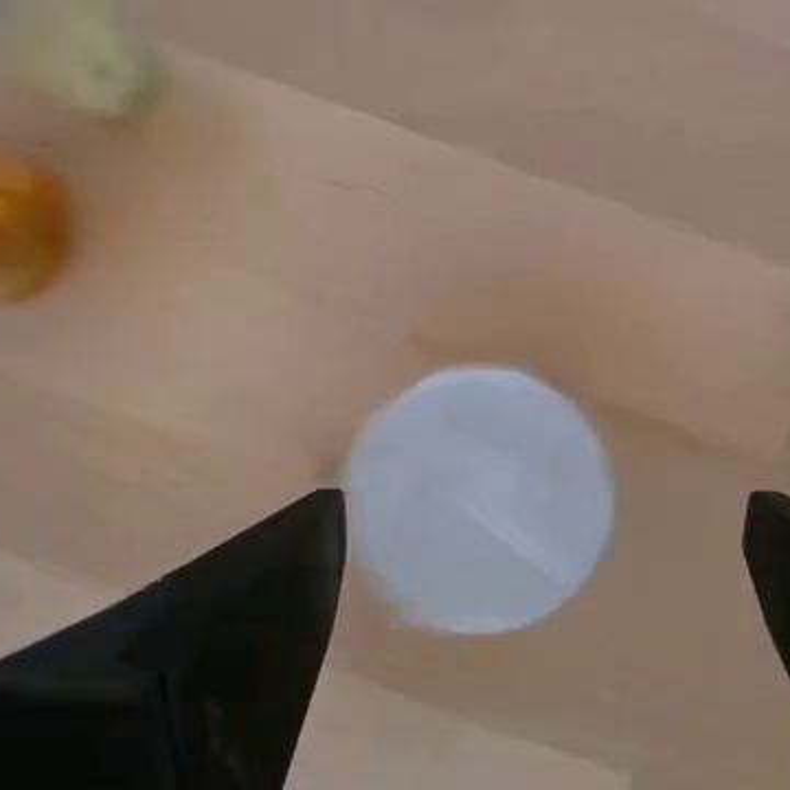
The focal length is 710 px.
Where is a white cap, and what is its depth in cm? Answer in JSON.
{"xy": [479, 475], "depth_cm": 11.7}
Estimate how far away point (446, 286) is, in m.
0.18
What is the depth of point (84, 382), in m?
0.19
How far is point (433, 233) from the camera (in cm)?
17.9
